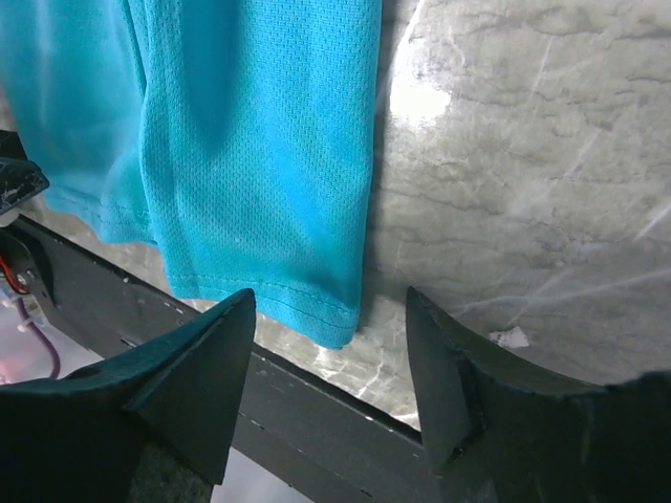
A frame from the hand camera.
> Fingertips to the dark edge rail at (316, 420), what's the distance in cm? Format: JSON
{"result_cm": 10.7}
